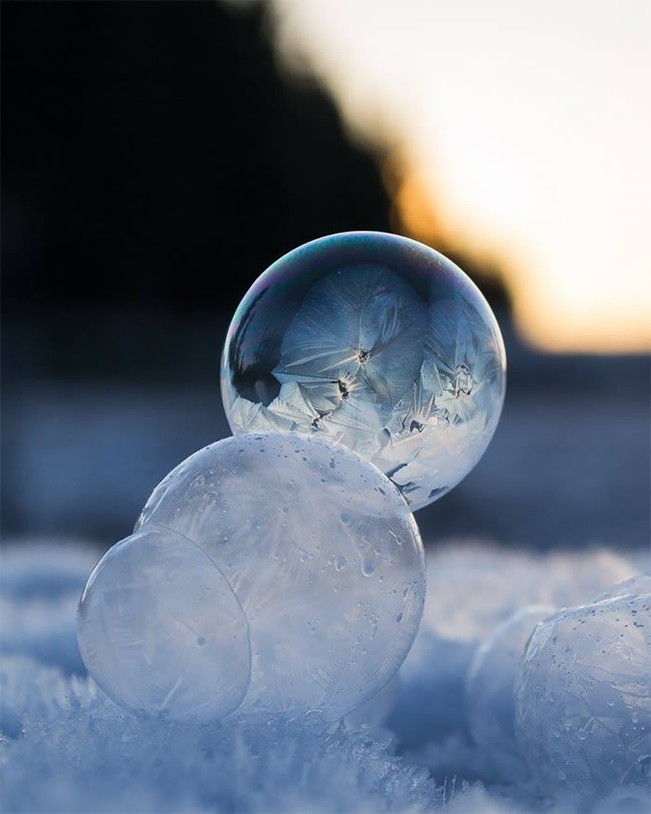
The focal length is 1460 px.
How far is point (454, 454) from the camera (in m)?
0.24
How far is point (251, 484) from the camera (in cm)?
20.7
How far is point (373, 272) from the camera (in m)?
0.23
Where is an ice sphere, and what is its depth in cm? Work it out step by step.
Location: (303, 565)
Edge pixels: (228, 439), (376, 690)
Span in the image = √((376 - 228)² + (690 - 439)²) = 291 px
Physical span ≈ 4.1 cm
Distance from the camera = focal length · physical span / span in the image = 1460 · 4.1 / 291 = 20.6 cm
